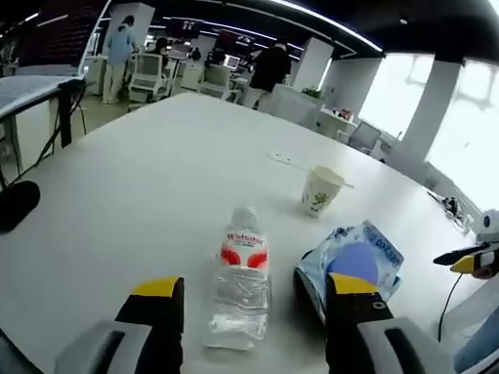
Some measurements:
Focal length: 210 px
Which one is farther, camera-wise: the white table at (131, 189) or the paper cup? The paper cup.
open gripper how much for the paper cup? 59 millimetres.
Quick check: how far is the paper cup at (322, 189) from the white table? 316 millimetres.
